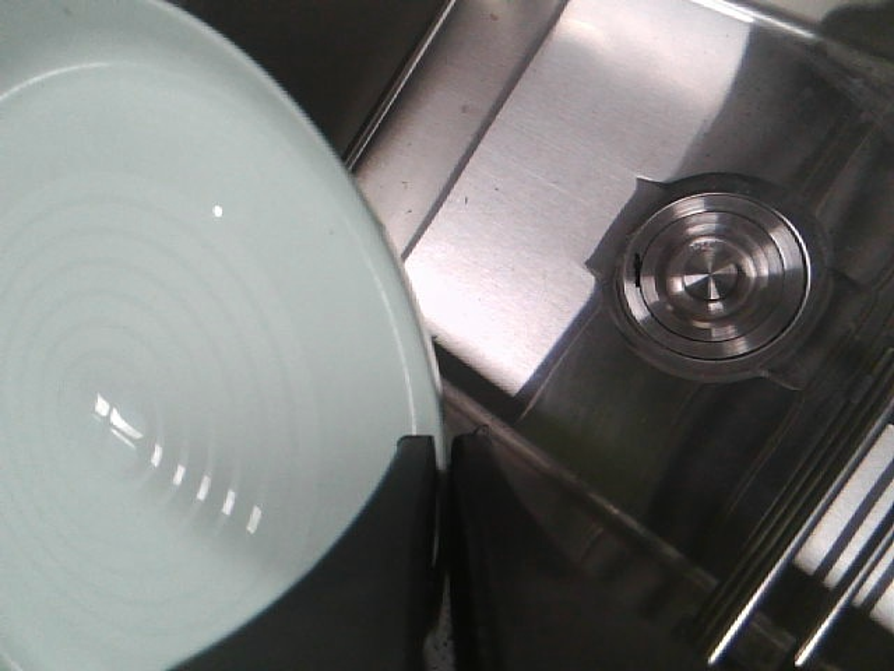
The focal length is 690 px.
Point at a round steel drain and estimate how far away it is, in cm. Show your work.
Location: (715, 278)
Edges: (715, 193), (715, 361)
Size in pixels = 361 − 193 = 168 px
Actual size ≈ 11.5 cm
Distance from the camera = focal length × actual size ÷ size in pixels = 690 × 11.5 ÷ 168 = 47.2 cm
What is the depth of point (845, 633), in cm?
38.9
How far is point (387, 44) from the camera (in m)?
0.544
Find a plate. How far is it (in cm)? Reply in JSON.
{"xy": [215, 355], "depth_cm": 14.3}
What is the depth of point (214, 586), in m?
0.146
